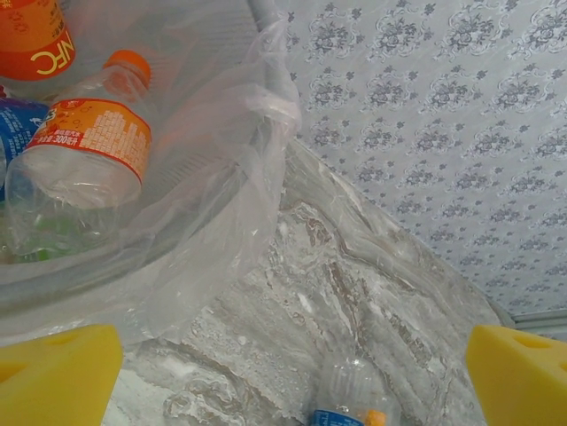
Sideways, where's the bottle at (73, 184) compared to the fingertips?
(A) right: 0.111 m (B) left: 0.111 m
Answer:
(B) left: 0.111 m
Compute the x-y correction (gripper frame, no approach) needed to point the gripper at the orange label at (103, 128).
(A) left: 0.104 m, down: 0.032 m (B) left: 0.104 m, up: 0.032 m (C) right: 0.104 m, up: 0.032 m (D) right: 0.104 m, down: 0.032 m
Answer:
(B) left: 0.104 m, up: 0.032 m
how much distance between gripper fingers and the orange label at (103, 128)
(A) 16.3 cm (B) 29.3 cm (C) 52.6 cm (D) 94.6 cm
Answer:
(A) 16.3 cm
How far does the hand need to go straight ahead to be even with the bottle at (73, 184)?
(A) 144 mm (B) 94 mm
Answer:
(B) 94 mm
